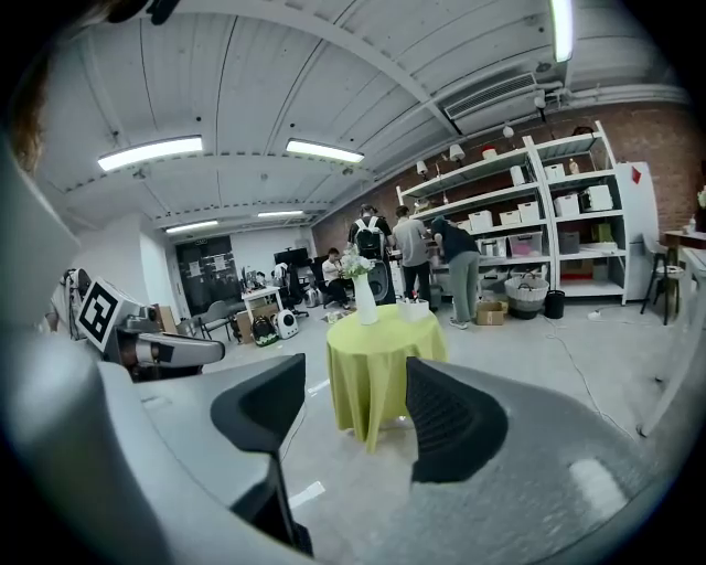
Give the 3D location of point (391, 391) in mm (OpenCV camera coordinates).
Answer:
(134, 402, 524)

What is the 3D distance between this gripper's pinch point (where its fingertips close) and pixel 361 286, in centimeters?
61.8

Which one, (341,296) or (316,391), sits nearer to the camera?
(316,391)

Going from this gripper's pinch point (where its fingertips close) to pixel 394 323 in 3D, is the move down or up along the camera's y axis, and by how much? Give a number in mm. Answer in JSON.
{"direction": "down", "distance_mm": 136}

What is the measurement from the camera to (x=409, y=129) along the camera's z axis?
2013mm

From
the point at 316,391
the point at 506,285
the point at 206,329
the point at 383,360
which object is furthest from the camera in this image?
the point at 206,329

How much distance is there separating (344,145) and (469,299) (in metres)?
2.81

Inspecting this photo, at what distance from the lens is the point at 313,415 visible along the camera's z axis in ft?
2.98

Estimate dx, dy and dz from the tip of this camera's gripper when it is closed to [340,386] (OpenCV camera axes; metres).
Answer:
(-0.045, 0.374, 0.487)

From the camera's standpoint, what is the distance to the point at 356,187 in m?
3.85

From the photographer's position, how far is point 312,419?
2.862ft

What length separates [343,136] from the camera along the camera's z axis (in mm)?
2023

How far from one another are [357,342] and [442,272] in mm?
2207

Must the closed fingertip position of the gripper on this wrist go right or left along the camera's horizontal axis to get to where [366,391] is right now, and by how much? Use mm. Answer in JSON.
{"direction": "right", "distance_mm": 55}

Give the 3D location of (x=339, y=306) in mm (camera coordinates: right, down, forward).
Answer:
(-294, 559, 3385)

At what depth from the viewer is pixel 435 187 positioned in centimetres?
218.3

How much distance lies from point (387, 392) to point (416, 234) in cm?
189.7

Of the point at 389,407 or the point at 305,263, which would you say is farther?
the point at 305,263

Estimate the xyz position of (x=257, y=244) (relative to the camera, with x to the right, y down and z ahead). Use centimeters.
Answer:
(-304.8, -110.1, 482.6)

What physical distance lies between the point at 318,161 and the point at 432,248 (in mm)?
2409

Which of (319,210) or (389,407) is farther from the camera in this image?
(319,210)

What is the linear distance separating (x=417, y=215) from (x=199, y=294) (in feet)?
19.87

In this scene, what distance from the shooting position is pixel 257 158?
196.2cm

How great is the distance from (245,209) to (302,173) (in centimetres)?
178.2

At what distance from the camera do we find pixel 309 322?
2.80m

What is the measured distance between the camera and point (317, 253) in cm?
602.2

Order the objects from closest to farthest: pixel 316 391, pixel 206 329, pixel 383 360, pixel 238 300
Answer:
pixel 383 360
pixel 316 391
pixel 206 329
pixel 238 300
